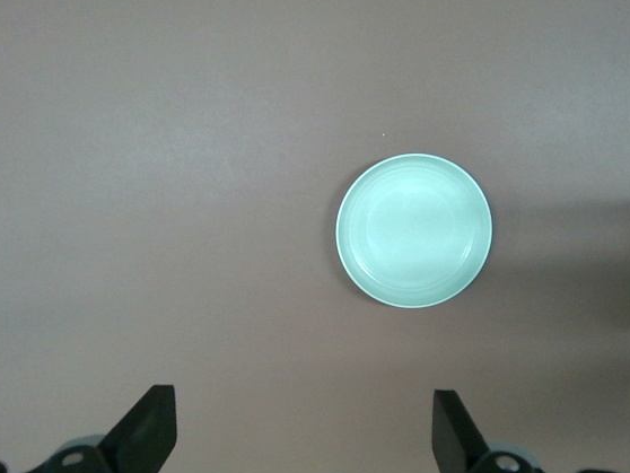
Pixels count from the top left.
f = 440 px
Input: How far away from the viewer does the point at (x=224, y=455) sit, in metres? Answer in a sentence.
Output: The distance between the lens and the point at (x=224, y=455) is 0.584 metres.
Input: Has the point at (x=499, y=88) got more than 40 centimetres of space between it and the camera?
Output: Yes.
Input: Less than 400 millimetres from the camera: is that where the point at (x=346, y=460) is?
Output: No.
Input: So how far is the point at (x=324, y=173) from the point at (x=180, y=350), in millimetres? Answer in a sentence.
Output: The real-world distance between the point at (x=324, y=173) and the point at (x=180, y=350) is approximately 295 millimetres.
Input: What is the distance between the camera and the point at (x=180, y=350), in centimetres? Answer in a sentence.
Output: The point at (x=180, y=350) lies at roughly 57.1 centimetres from the camera.
